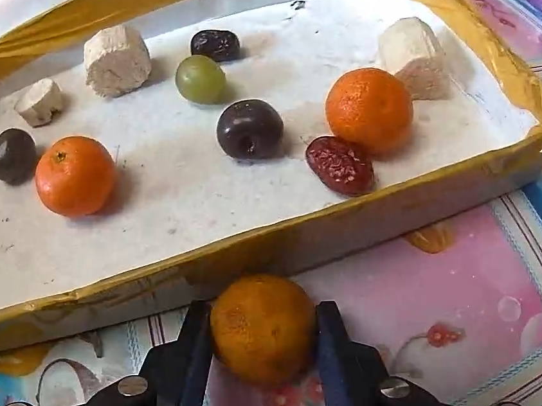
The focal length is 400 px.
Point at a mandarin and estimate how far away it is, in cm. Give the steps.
Location: (262, 337)
Edges: (211, 332), (316, 332)
Size in pixels = 316 - 211 = 105 px
True size ≈ 2.9 cm
Depth = focal length · true size / size in pixels = 400 · 2.9 / 105 = 11.0 cm
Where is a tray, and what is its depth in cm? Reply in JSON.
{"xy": [134, 289], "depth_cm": 10.7}
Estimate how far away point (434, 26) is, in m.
0.182
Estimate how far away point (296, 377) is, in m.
0.120
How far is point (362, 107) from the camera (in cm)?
14.2
